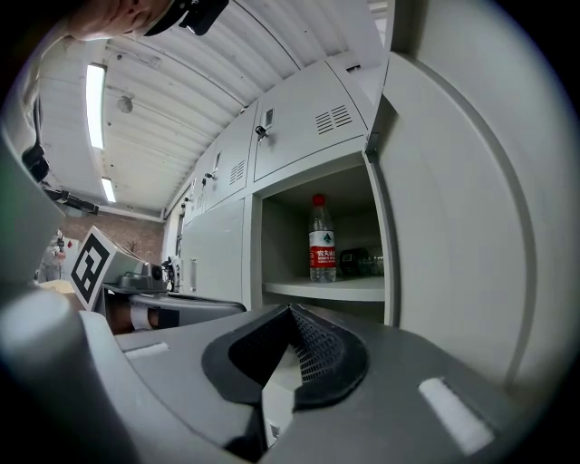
The spot at pixel <271, 166> or the spot at pixel <353, 290>: which one is nearer the camera?
the spot at pixel <353, 290>
does the spot at pixel <197, 236> exceed 590 mm in distance from the camera
nope
Tell me how far into the scene the spot at pixel <215, 118> sits, measured from the camera.
approximately 1264 mm
Camera distance of the spot at pixel <365, 191>?
approximately 339 mm
Of the spot at pixel <192, 165> and the spot at pixel <263, 297>, which has the smaller depth?
the spot at pixel <263, 297>
What is the true 3D distance from the spot at pixel <353, 290> to the spot at pixel <215, 118>?
approximately 2114 mm
how far is it the spot at pixel <192, 165> to the spot at pixel <197, 236>
approximately 2407 mm
